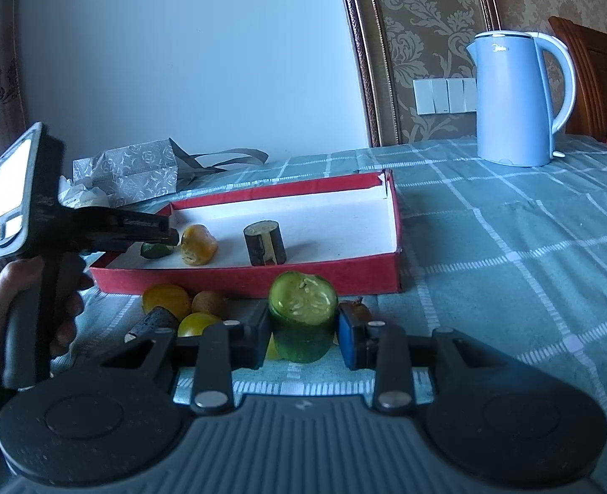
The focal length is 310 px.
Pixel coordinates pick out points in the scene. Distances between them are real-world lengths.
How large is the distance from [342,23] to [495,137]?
18.87 inches

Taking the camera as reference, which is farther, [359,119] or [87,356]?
[359,119]

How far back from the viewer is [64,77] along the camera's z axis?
0.747 meters

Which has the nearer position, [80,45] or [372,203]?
[372,203]

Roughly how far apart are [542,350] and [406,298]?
10.6cm

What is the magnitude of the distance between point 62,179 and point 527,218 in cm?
75.1

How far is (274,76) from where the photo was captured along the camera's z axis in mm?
721

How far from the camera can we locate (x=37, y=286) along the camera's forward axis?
0.161 m

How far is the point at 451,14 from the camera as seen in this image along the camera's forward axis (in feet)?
1.802

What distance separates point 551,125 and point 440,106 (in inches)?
12.93

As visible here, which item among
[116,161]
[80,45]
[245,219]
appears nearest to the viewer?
[245,219]

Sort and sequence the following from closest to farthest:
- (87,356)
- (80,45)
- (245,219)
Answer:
(87,356) < (245,219) < (80,45)

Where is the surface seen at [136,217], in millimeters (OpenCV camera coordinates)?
(-134, -22, 225)

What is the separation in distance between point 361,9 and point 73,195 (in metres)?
0.751

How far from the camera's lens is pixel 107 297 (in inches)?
11.42

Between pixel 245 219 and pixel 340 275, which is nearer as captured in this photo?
pixel 340 275

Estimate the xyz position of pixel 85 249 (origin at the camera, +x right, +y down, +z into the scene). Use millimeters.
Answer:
(-181, 4, 215)

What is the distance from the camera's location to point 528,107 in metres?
0.375

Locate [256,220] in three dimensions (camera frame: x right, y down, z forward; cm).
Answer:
(-5.8, -3.2, 38.7)

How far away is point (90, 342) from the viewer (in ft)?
0.723

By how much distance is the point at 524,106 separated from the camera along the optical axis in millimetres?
376

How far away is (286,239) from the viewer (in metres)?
0.327

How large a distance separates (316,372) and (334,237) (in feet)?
0.539
